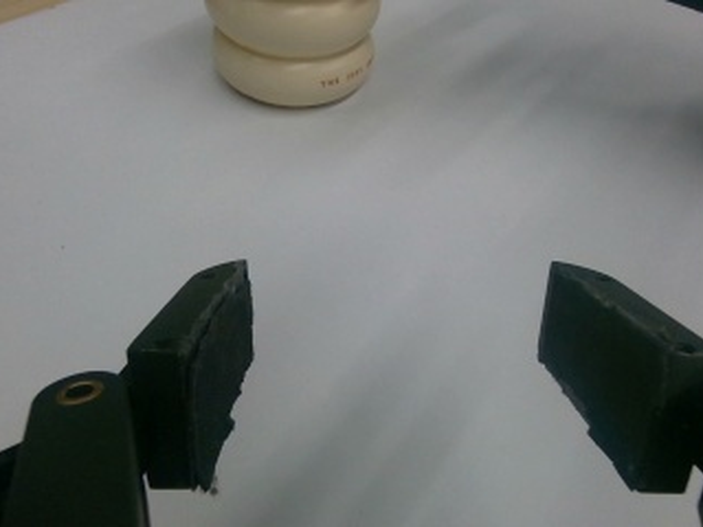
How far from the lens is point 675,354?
68mm

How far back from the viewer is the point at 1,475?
61 mm

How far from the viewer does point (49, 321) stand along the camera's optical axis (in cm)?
20.0

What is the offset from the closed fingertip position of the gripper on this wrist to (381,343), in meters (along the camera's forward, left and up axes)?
(0.095, -0.002, -0.027)

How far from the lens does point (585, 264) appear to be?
0.805ft

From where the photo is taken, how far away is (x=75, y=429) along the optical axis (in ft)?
0.200

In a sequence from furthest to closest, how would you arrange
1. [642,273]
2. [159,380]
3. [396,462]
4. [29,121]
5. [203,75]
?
[203,75] > [29,121] > [642,273] > [396,462] > [159,380]

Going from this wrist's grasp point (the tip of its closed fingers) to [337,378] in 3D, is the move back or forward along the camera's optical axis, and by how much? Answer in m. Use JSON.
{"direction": "forward", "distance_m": 0.084}

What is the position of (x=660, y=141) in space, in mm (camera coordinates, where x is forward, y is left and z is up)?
(313, -206, 81)

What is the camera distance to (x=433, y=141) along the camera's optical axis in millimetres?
292

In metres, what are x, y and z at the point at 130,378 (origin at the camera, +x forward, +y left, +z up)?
(0.071, 0.033, -0.017)

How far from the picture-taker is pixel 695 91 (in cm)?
35.5

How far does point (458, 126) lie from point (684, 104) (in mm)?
182

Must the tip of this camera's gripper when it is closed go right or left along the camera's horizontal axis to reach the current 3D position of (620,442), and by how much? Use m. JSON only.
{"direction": "right", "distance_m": 0.034}

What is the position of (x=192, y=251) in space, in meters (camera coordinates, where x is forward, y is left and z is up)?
(0.228, 0.076, 0.006)

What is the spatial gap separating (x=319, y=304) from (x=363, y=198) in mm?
70

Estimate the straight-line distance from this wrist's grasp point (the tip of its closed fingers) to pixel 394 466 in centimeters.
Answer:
9.5

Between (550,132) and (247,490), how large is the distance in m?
0.273

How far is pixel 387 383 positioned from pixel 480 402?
0.039 metres

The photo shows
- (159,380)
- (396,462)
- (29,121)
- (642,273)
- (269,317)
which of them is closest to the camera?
(159,380)

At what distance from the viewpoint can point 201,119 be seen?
284mm

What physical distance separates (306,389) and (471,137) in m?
0.191

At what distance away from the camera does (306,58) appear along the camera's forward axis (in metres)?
0.271

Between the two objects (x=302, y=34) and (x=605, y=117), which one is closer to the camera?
(x=302, y=34)

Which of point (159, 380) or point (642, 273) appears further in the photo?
point (642, 273)

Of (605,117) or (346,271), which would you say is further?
(605,117)

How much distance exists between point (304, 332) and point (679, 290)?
19.2 cm
